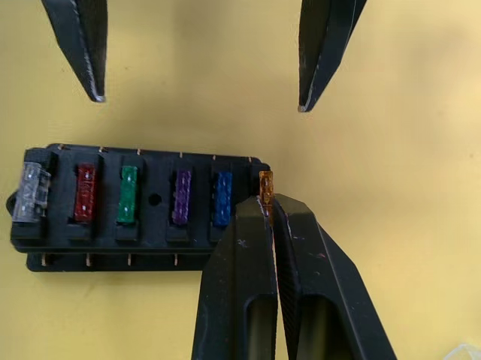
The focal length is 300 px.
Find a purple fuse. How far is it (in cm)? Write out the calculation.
Pixel: (184, 175)
Opposite edges: (179, 225), (184, 170)
Size in the image = √((184 − 179)² + (225 − 170)²) = 55 px
Actual size ≈ 2.1 cm
Depth = focal length × actual size ÷ size in the image = 300 × 2.1 ÷ 55 = 11.5 cm
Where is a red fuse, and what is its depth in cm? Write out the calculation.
Pixel: (86, 174)
Opposite edges: (83, 221), (88, 163)
Size in the image = √((88 − 83)² + (221 − 163)²) = 58 px
Actual size ≈ 2.1 cm
Depth = focal length × actual size ÷ size in the image = 300 × 2.1 ÷ 58 = 10.9 cm
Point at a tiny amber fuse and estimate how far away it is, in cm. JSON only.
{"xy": [266, 189], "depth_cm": 10.9}
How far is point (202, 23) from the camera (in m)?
0.15
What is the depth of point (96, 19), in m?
0.09
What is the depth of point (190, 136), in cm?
14.0
